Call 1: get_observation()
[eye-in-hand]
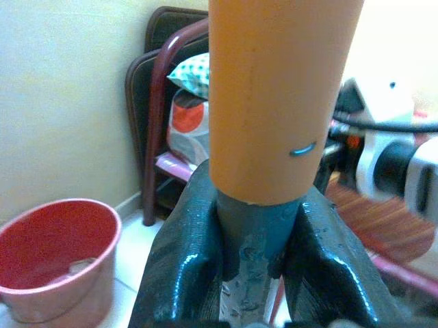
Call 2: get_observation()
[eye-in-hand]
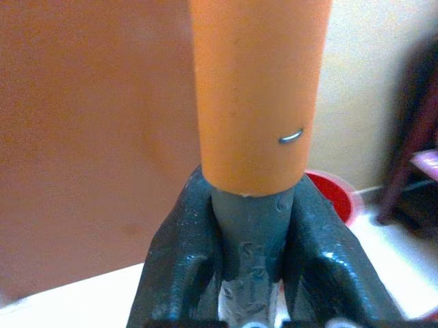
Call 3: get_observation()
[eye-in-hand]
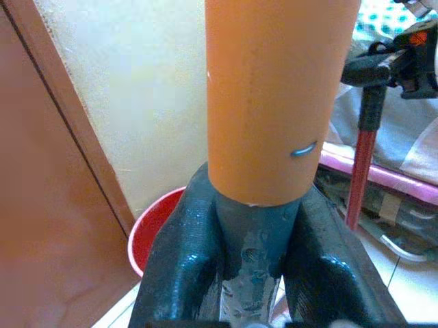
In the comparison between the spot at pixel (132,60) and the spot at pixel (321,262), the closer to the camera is the spot at pixel (321,262).
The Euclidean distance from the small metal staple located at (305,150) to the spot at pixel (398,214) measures 852 millimeters.
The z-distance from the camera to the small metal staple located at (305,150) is 56 millimeters.
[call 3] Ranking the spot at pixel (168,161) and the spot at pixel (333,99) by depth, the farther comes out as the spot at pixel (168,161).
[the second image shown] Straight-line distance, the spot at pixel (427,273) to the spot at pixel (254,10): 1077 millimeters.
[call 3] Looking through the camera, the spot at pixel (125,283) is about 826 millimeters away.
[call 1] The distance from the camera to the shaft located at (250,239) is 65 millimeters.
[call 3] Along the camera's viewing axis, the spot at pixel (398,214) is 757 millimeters out.
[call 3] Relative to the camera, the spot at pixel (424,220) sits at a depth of 727 millimeters.
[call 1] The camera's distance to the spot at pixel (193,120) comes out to 872 millimeters.
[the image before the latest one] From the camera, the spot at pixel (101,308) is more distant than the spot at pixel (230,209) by 753 millimeters.
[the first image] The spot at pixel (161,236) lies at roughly 64 millimeters from the camera.
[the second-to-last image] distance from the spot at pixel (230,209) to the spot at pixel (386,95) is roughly 949 millimeters
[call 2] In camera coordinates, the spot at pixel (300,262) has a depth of 64 millimeters.
